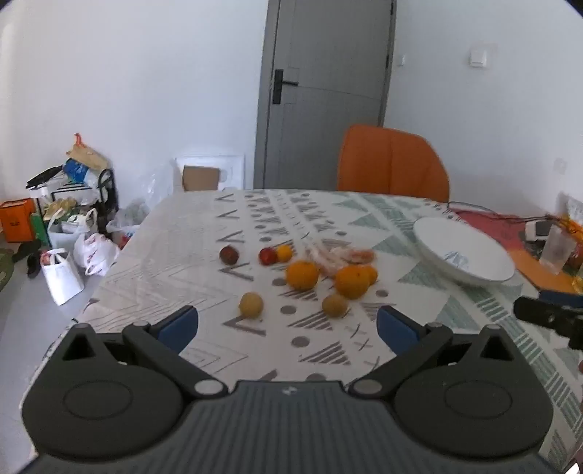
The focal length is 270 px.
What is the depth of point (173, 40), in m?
1.19
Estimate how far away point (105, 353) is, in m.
0.06
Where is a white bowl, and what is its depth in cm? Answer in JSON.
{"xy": [468, 255], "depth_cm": 41.9}
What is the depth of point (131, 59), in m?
1.19
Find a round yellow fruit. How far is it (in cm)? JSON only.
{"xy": [251, 303], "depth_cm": 26.8}
